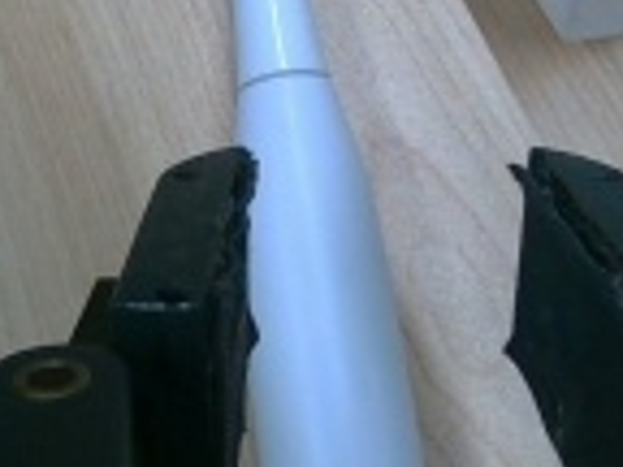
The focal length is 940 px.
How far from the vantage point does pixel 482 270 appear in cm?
16.4

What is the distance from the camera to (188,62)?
0.169m

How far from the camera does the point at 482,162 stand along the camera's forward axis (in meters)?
0.167

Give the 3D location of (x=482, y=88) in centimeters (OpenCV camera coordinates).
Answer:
(3.1, -2.6, 16.9)

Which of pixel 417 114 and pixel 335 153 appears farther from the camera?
pixel 417 114

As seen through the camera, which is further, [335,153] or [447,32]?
[447,32]

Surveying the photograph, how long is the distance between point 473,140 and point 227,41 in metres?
0.048

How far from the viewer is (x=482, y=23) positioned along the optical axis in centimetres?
17.1

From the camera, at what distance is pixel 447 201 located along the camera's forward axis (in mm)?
166

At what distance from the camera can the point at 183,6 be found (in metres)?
0.171

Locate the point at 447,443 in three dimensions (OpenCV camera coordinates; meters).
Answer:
(0.023, 0.035, 0.160)

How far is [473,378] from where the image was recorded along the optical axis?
0.161m

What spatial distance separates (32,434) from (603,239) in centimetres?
4.9

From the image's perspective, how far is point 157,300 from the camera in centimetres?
7.3

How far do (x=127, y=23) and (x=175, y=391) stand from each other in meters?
0.112

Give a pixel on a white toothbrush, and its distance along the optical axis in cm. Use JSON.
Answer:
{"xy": [274, 36], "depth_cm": 15.8}
